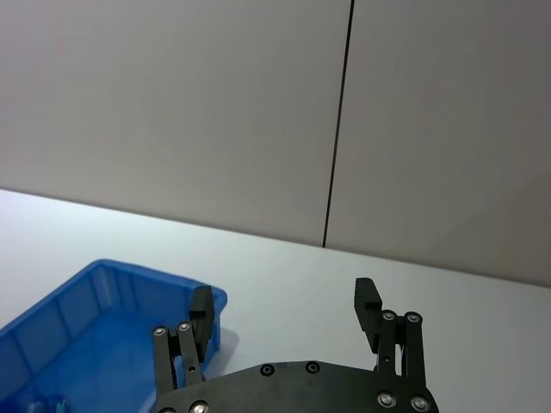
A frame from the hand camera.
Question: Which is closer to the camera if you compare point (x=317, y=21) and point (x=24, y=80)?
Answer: Comparing how far point (x=317, y=21) and point (x=24, y=80) are from the camera, the nearer is point (x=317, y=21).

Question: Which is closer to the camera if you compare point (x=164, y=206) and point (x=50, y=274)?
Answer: Comparing how far point (x=164, y=206) and point (x=50, y=274) are from the camera, the nearer is point (x=50, y=274).

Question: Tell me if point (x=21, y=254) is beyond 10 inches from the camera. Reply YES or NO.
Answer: YES

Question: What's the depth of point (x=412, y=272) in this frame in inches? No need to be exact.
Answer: The distance between the lens and point (x=412, y=272) is 20 inches.

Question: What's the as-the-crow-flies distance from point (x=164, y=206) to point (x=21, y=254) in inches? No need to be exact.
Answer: The Euclidean distance from point (x=164, y=206) to point (x=21, y=254) measures 9 inches.

